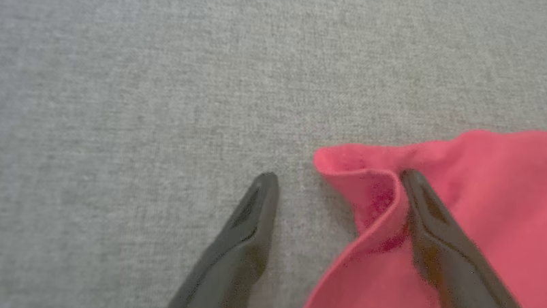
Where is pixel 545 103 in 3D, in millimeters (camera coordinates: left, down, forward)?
(-121, -23, 128)

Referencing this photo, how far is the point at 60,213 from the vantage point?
9.8 centimetres

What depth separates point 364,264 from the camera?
0.093 metres

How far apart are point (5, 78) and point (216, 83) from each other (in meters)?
0.062

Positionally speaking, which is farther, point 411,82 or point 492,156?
point 411,82

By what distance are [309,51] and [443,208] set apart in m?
0.077

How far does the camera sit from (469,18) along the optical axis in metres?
0.146

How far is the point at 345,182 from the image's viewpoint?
98 mm

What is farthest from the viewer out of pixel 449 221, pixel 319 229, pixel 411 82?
pixel 411 82

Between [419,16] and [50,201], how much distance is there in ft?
0.500

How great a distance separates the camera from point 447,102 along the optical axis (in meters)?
0.123

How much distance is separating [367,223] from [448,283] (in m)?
0.033

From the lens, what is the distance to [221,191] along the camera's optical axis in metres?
0.103

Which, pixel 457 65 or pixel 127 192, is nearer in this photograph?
pixel 127 192

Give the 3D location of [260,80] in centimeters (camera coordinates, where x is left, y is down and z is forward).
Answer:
(0.4, -2.6, 11.9)

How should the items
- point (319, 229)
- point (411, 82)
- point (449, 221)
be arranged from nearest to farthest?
point (449, 221) < point (319, 229) < point (411, 82)

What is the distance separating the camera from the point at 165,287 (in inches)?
3.63

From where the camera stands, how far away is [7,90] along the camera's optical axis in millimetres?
112

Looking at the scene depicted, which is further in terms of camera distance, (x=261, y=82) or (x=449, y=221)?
(x=261, y=82)

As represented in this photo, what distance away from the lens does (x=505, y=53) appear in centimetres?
13.8

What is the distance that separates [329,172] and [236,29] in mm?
67

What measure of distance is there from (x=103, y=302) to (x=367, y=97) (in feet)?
0.330

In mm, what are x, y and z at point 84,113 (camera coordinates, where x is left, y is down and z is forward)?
(56, -12, 110)
